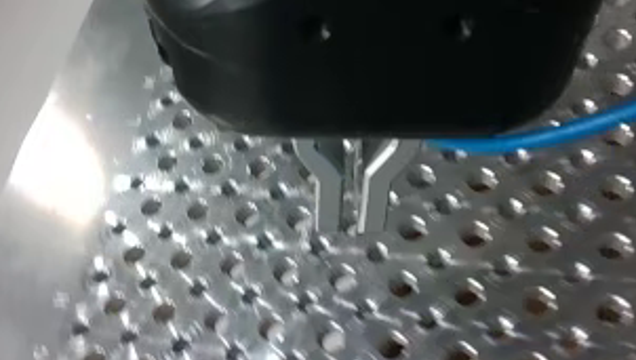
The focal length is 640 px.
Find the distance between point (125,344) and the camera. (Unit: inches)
The depth is 8.8 inches.
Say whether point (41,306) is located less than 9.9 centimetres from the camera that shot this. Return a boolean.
False
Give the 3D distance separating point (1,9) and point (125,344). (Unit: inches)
Best guess: 58.7 inches.
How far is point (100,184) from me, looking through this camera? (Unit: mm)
It's 261 millimetres away.
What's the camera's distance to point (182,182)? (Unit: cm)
25.2 centimetres from the camera.
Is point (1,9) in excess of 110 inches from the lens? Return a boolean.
False
